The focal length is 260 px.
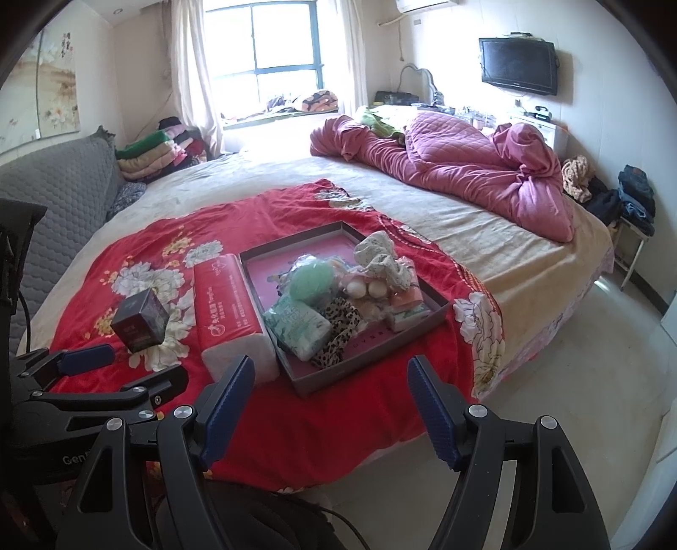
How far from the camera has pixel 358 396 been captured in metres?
0.273

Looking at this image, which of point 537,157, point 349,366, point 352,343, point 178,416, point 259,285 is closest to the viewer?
point 178,416

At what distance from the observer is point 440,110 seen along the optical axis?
2160mm

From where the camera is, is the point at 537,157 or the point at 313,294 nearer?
the point at 313,294

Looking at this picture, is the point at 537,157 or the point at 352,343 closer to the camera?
the point at 352,343

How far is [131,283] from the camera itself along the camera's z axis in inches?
19.44

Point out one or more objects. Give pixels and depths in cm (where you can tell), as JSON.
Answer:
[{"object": "leopard-print cloth", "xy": [338, 334], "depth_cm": 28.8}, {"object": "television", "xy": [518, 65]}, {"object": "shallow grey tray", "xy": [367, 353], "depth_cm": 28.0}, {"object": "bed", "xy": [529, 254], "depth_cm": 45.5}, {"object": "grey quilted headboard", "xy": [55, 186]}, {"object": "mint-green puff", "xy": [311, 277], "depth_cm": 29.9}]

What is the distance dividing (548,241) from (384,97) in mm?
3168

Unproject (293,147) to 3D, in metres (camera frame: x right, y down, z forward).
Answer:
(-0.271, -0.971, 1.579)

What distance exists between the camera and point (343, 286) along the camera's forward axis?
32.1 centimetres

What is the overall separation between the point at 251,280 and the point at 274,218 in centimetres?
26.3

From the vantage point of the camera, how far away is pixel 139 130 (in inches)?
70.45

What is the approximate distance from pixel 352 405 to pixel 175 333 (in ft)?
0.956

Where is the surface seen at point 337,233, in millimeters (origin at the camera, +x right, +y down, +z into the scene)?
(7, -117, 537)

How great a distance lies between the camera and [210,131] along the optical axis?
6.830ft

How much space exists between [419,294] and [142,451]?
12.30 inches

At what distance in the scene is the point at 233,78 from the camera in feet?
7.936

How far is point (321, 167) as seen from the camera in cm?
104.4
